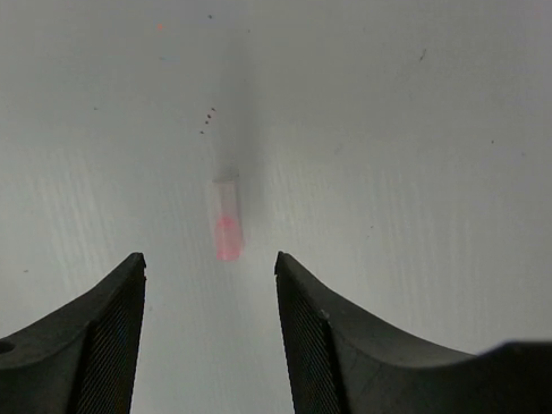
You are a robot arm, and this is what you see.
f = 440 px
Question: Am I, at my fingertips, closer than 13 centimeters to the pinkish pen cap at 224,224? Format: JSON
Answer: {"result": true}

